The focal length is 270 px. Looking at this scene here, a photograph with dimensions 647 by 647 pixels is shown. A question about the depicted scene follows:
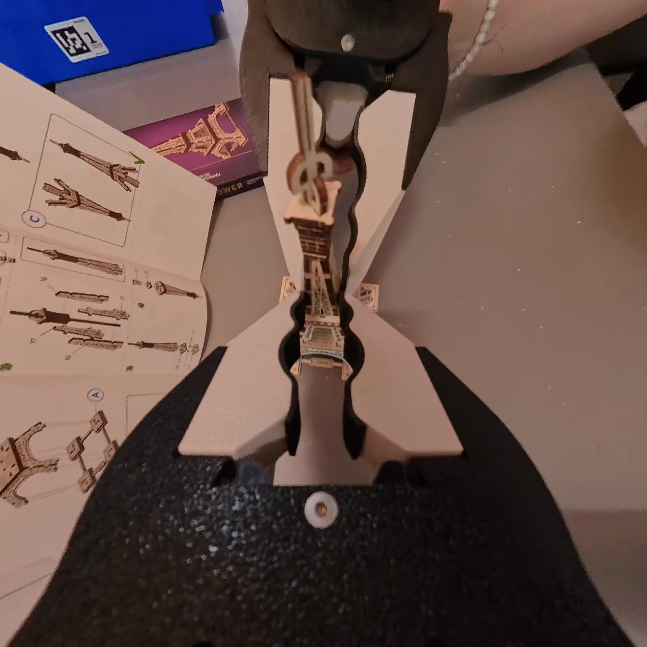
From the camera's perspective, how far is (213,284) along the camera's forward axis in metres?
0.241

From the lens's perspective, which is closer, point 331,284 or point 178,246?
point 331,284

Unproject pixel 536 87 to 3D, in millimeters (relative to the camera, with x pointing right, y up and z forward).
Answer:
(226, 250, 288)

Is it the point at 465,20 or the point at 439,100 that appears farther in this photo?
the point at 465,20

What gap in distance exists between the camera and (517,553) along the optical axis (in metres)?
0.045

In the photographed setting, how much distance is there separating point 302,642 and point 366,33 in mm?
187

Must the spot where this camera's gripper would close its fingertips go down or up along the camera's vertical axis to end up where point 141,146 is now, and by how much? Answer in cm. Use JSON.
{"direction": "up", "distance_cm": 11.7}

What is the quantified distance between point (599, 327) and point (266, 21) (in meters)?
0.306

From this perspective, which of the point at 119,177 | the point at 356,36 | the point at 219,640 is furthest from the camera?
the point at 119,177

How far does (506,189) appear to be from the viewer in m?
0.259

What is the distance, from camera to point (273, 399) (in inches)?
3.01

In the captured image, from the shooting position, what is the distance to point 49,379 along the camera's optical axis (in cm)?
14.6

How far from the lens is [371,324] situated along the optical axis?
10.9 centimetres

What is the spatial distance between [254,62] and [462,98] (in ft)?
0.890

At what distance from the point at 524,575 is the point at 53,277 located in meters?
0.229

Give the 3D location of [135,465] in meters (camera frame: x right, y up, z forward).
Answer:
(-0.042, -0.032, 0.060)

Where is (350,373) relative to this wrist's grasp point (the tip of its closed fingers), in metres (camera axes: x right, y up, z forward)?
(0.022, -0.055, 0.065)

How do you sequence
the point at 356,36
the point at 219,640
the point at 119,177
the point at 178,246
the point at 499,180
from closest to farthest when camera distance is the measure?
the point at 219,640, the point at 356,36, the point at 119,177, the point at 178,246, the point at 499,180

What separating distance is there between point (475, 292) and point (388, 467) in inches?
8.62

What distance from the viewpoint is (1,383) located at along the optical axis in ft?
0.429

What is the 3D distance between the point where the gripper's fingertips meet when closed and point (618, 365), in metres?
0.250

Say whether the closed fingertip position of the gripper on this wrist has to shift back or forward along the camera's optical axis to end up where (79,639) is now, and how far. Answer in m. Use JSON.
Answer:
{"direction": "back", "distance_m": 0.116}

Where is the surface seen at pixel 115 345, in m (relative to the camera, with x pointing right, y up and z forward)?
(-0.133, -0.014, 0.174)

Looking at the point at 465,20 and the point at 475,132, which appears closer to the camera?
the point at 465,20

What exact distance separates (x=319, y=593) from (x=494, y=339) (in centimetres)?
23.4

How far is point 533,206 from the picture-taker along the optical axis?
10.00 inches

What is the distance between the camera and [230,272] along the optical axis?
0.244 m
